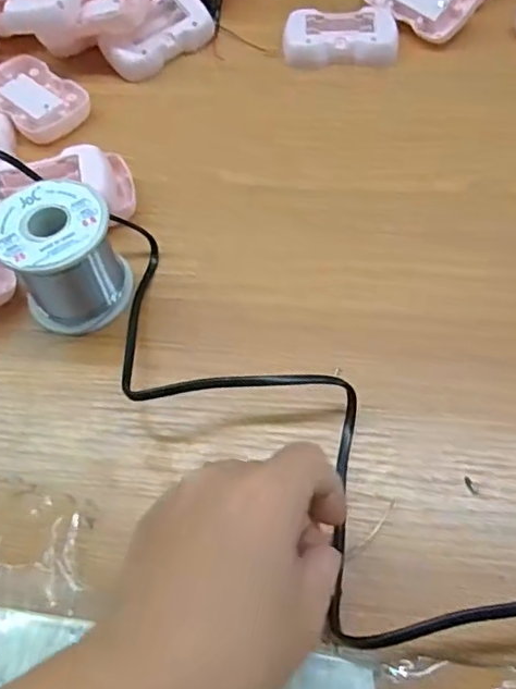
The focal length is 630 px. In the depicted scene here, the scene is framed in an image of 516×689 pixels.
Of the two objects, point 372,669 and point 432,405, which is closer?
point 372,669

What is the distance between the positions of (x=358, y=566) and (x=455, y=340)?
0.444ft

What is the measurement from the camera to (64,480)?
31.9 centimetres

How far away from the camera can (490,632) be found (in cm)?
27.4

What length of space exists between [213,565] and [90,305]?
8.08 inches

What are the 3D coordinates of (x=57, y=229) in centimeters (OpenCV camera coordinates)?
(-10.5, -6.0, 32.4)

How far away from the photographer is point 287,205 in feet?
1.34

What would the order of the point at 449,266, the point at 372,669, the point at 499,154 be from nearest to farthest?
the point at 372,669, the point at 449,266, the point at 499,154

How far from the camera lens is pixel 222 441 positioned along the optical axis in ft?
1.08

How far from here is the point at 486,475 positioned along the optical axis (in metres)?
0.31

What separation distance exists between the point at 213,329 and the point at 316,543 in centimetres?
14.3

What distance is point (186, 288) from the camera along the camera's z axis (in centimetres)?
37.4

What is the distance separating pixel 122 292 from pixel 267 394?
0.11 m

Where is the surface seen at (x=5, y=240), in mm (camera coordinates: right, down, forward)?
(-130, -54, 319)

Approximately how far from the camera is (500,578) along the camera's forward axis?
285 mm

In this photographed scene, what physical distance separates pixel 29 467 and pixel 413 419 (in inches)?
7.82

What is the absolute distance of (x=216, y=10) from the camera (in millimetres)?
514

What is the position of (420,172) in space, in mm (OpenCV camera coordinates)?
(110, -116, 418)

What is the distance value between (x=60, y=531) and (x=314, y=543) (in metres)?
0.13

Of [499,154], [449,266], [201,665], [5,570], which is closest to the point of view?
[201,665]

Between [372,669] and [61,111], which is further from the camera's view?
[61,111]

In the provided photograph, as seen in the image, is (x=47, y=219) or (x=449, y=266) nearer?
(x=47, y=219)

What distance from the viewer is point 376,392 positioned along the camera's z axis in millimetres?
334
